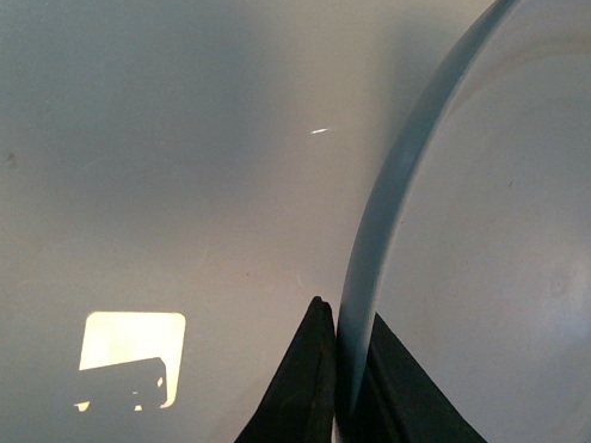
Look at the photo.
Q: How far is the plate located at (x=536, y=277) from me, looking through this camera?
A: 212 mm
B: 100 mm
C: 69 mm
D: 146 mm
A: D
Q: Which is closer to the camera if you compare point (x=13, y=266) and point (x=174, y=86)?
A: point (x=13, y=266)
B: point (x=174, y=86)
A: A
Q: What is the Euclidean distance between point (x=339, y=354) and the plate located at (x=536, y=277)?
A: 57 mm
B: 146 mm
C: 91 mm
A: C
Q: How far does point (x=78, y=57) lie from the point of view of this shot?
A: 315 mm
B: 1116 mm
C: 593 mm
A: A
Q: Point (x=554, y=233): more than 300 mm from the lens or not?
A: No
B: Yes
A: A
